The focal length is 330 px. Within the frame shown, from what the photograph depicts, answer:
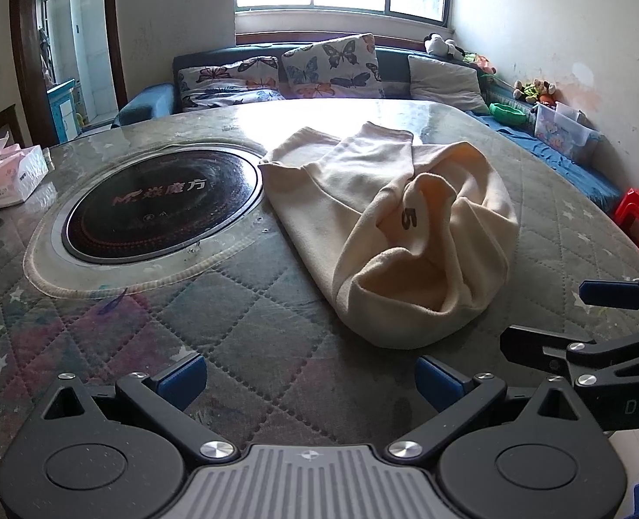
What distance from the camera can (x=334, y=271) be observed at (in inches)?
8.07

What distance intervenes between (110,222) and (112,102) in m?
4.11

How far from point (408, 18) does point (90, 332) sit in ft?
10.79

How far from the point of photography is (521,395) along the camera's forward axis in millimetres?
78

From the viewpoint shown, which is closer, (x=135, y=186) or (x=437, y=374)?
(x=437, y=374)

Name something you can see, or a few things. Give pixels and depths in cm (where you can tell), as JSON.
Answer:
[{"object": "round black hotplate", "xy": [166, 202], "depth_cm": 30.2}, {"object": "tissue pack", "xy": [9, 177]}, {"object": "quilted table", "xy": [231, 311], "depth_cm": 19.4}, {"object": "cream garment", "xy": [396, 230], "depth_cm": 19.9}]

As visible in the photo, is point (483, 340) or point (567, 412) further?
point (483, 340)

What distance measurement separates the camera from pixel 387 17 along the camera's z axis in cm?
221.2

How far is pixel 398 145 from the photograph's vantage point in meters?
0.35

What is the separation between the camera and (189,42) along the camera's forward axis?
158.1 centimetres

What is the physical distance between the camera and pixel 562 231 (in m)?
0.29

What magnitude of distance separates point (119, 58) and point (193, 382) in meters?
2.27

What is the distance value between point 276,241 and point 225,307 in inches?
2.84

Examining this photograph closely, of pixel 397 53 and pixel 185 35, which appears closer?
pixel 185 35

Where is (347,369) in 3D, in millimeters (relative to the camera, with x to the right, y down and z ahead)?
(15, 59, 167)

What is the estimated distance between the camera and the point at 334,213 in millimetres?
247

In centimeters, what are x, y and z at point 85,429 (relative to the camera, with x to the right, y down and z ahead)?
(-5.5, 3.9, 5.4)

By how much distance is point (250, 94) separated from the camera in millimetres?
1579
